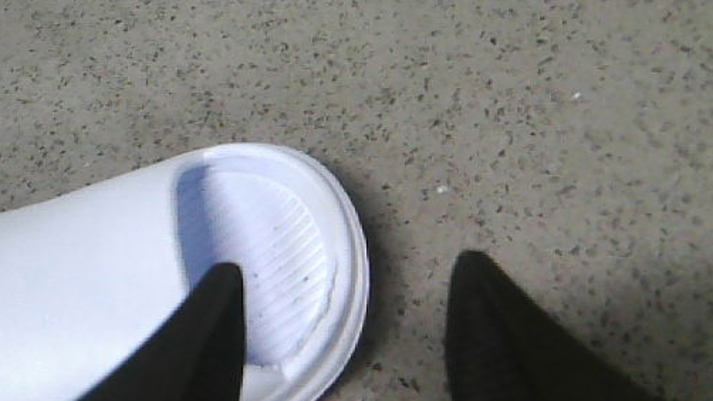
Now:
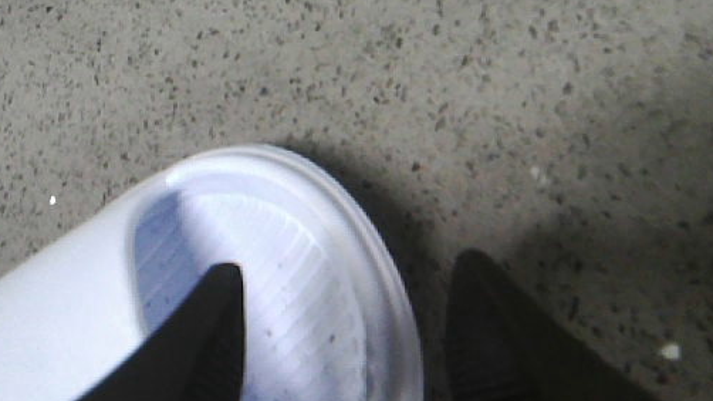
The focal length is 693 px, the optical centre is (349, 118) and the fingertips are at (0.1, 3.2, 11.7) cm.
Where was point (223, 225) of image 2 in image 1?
[238, 194]
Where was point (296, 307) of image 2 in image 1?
[281, 258]
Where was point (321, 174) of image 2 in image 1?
[321, 171]
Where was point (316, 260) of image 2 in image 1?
[305, 225]
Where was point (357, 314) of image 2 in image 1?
[329, 263]
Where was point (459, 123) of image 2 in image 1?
[423, 162]
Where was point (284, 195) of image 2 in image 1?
[295, 176]
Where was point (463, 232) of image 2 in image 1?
[411, 236]
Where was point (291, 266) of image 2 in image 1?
[285, 229]
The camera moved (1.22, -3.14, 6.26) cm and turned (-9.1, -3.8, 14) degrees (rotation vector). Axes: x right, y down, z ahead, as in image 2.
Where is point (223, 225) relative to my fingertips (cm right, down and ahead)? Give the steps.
Same point in image 1: (238, 194)
Lens distortion: small
Without the rotation = (238, 194) rotated by (9.1, 3.8, -14) degrees = (293, 103)
Shift in y = 103 - 225 = -122 px
Pixels from centre = 103 - 118 = -15 px
Depth = (focal length * move down - pixels from centre * move ahead) / shift = (693 * (-3.14) - (-15) * 6.26) / (-122) = (-2176.02 - (-93.9)) / (-122) = -2082.12 / (-122) = 17.1 cm
Right of the camera = (x - centre x) * depth / focal length = (223 - 349) * 17.1 / 693 = -3.1 cm
Down from the camera = (y - centre y) * depth / focal length = (225 - 118) * 17.1 / 693 = 2.6 cm
From the fingertips = (right, down, depth) - fingertips = (-3.1, 2.6, 17.1) - (0.1, 3.2, 11.7) = (-3.2, -0.6, 5.4) cm
Would closing now pinch that exact spot? no
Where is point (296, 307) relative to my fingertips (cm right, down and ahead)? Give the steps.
Same point in image 1: (281, 258)
Lens distortion: small
Without the rotation = (281, 258) rotated by (9.1, 3.8, -14) degrees = (350, 153)
Shift in y = 153 - 307 = -154 px
Pixels from centre = 153 - 118 = 35 px
Depth = (focal length * move down - pixels from centre * move ahead) / shift = (693 * (-3.14) - 35 * 6.26) / (-154) = (-2176.02 - 219.1) / (-154) = -2395.12 / (-154) = 15.6 cm
Right of the camera = (x - centre x) * depth / focal length = (296 - 349) * 15.6 / 693 = -1.2 cm
Down from the camera = (y - centre y) * depth / focal length = (307 - 118) * 15.6 / 693 = 4.3 cm
From the fingertips = (right, down, depth) - fingertips = (-1.2, 4.3, 15.6) - (0.1, 3.2, 11.7) = (-1.3, 1.1, 3.9) cm
Would closing now pinch that exact spot? no
